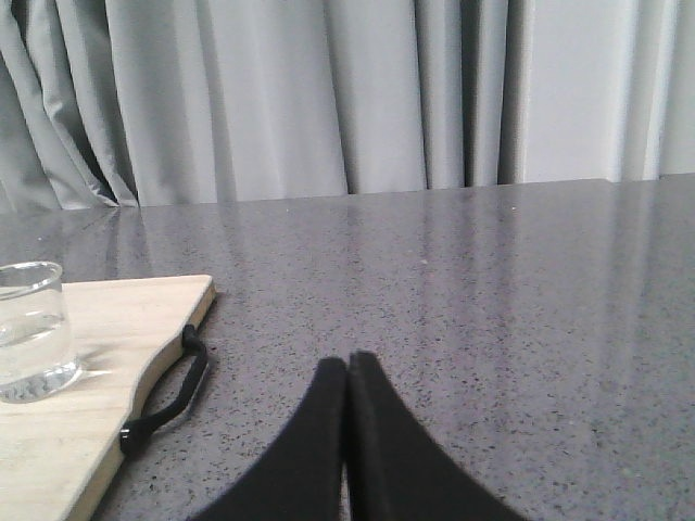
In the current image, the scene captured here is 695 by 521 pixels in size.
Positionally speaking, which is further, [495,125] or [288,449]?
[495,125]

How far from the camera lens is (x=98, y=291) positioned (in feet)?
1.364

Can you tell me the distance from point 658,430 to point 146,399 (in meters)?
0.263

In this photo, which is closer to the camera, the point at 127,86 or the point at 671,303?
the point at 671,303

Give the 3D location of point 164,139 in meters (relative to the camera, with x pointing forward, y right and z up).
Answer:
(0.726, -0.254, 0.149)

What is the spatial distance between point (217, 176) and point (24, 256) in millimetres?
270

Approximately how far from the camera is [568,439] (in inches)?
9.88

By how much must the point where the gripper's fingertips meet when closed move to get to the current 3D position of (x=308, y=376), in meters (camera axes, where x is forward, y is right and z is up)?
(0.198, -0.026, -0.043)

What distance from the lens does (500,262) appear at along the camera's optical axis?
46.8 centimetres

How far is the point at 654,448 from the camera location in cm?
24.1

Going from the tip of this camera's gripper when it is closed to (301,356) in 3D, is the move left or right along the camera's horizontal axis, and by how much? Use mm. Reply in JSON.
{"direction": "left", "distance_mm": 33}

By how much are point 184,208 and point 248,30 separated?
0.249 meters

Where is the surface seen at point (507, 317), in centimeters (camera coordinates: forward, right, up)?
(37.0, 10.8, -4.7)

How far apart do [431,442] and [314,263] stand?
41.8cm

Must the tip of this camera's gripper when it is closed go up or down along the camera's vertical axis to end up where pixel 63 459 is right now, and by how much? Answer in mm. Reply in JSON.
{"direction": "down", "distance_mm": 59}

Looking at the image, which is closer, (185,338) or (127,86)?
(185,338)

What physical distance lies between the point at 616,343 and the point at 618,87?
474 millimetres

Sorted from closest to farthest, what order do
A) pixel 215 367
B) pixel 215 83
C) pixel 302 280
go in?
pixel 215 367, pixel 302 280, pixel 215 83

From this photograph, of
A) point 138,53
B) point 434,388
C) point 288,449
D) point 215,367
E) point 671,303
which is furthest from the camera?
point 138,53

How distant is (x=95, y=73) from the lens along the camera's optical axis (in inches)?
26.76

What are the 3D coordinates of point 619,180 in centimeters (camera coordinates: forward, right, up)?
(71.6, 35.8, 9.2)

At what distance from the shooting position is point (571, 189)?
0.686 metres

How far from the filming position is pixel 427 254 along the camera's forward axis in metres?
0.497

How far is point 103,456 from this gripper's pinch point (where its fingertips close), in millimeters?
170

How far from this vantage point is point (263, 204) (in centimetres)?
71.5

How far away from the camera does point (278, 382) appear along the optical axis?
310 mm

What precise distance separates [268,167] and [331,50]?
179 millimetres
